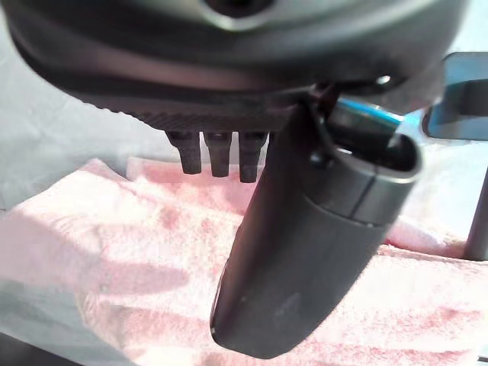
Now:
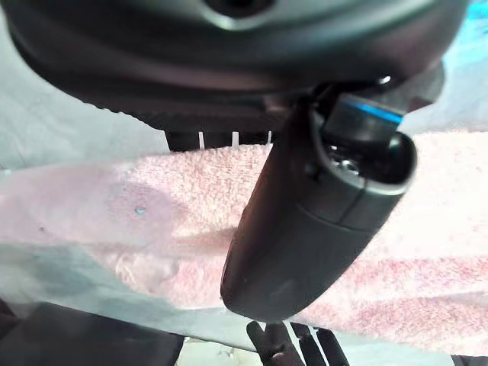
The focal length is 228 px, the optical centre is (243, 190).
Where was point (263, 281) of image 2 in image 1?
on the gripper
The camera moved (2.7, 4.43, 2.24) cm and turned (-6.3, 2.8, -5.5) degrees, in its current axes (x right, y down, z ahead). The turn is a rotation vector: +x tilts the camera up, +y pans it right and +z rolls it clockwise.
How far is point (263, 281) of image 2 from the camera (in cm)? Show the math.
Match in image 1: it moves with the camera, so can't triangulate
Depth ≈ 10.4 cm
